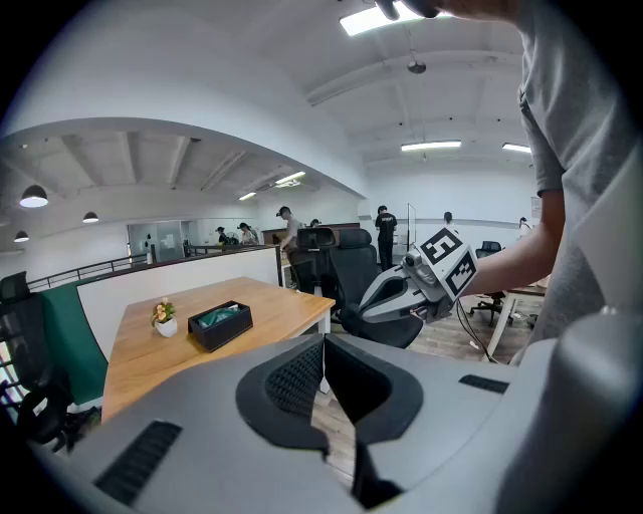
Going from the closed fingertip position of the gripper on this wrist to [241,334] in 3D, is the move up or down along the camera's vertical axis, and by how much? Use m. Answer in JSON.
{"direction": "down", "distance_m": 0.247}

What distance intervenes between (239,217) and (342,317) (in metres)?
6.435

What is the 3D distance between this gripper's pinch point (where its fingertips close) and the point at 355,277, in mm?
1129

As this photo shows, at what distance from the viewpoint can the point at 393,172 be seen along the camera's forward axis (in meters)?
3.819

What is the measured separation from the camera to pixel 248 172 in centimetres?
459.6

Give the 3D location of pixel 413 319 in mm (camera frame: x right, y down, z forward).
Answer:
(733, 492, 1049)

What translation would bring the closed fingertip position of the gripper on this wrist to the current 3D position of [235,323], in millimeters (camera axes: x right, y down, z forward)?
(-329, 193, 388)

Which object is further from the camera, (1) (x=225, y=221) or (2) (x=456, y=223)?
(1) (x=225, y=221)

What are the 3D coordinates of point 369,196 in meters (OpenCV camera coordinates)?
(1.457, -1.890, 4.301)

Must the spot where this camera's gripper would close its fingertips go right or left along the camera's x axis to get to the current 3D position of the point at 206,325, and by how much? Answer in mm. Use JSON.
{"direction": "left", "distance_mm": 407}

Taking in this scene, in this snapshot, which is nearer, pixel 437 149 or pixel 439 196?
pixel 437 149

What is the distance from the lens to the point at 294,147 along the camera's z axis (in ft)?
6.144

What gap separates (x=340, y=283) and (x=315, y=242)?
0.387 meters

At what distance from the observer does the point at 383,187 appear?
404.3 cm

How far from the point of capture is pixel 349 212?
470.6cm

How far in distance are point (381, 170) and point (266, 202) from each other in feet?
15.680

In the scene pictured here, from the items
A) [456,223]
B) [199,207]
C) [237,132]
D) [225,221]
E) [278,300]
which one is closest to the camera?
[278,300]

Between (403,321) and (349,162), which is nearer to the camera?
(403,321)

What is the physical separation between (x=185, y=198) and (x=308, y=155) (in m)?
5.433

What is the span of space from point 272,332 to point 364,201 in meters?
4.615

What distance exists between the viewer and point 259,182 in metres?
5.112

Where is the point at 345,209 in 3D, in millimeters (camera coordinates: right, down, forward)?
(774, -1594, 4751)

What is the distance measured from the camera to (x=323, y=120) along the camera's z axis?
2.314 m

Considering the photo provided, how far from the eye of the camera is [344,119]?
97.92 inches

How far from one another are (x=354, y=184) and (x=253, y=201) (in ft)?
15.717

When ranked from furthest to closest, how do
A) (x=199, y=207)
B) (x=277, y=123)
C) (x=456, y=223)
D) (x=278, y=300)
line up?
1. (x=199, y=207)
2. (x=456, y=223)
3. (x=277, y=123)
4. (x=278, y=300)

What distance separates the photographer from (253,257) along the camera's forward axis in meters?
1.493
